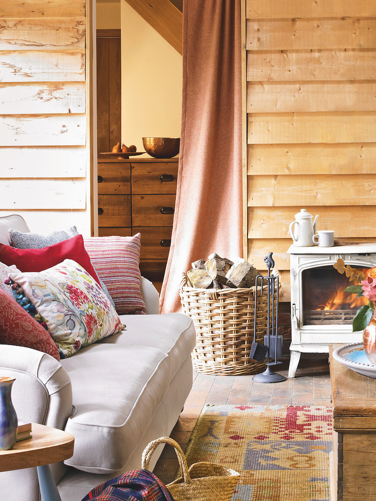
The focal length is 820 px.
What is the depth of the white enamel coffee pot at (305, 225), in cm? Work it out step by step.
Endpoints: (303, 208), (303, 246)
Actual size ≈ 20.8 cm
Size in the image = 246 − 208 = 38 px
Depth = focal length × actual size / size in the image = 820 × 20.8 / 38 = 448.8 cm
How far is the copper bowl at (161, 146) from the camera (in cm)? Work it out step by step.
Endpoints: (143, 146), (179, 148)
Actual size ≈ 30.8 cm
Size in the image = √((179 − 143)² + (148 − 146)²) = 36 px
Depth = focal length × actual size / size in the image = 820 × 30.8 / 36 = 701.6 cm
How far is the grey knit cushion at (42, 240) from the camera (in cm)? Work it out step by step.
Endpoints: (10, 237), (79, 234)
Actual size ≈ 29.2 cm
Size in the image = √((79 − 10)² + (237 − 234)²) = 69 px
Depth = focal length × actual size / size in the image = 820 × 29.2 / 69 = 347.0 cm
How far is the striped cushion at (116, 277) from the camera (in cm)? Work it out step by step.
Endpoints: (117, 236), (118, 314)
Actual size ≈ 35.5 cm
Size in the image = √((118 − 117)² + (314 − 236)²) = 78 px
Depth = focal length × actual size / size in the image = 820 × 35.5 / 78 = 373.2 cm
